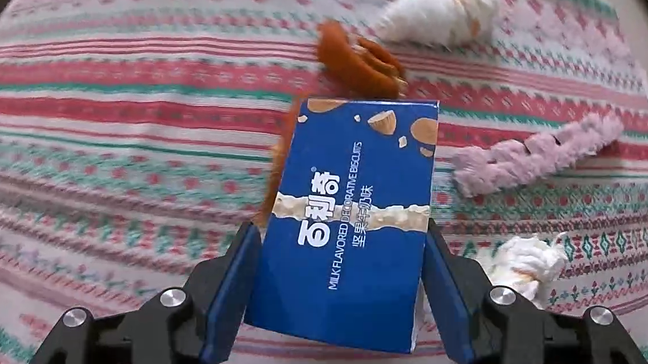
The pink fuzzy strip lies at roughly 18.0cm from the camera.
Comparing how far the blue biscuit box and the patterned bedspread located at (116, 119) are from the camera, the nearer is the blue biscuit box.
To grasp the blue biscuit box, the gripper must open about 5.4cm.
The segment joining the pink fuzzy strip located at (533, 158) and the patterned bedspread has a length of 24.3cm.
